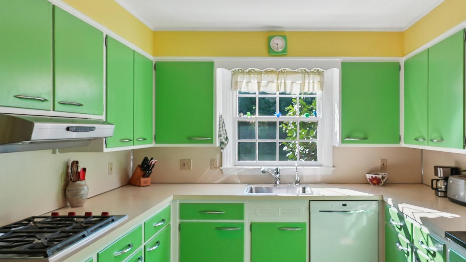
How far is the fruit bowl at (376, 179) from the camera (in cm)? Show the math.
Endpoints: (365, 175), (388, 175)
Actual size ≈ 23.9 cm
Size in pixels = 388 − 365 = 23 px
Focal length ≈ 340 px
Distance = focal length × actual size ÷ size in pixels = 340 × 23.9 ÷ 23 = 353.3 cm
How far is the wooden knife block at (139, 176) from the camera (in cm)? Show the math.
Endpoints: (128, 181), (151, 181)
Actual size ≈ 23.4 cm
Size in pixels = 151 − 128 = 23 px
Distance = focal length × actual size ÷ size in pixels = 340 × 23.4 ÷ 23 = 345.9 cm
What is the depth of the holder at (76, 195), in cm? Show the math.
Endpoints: (78, 180), (78, 207)
Actual size ≈ 20.2 cm
Size in pixels = 207 − 180 = 27 px
Distance = focal length × actual size ÷ size in pixels = 340 × 20.2 ÷ 27 = 254.4 cm
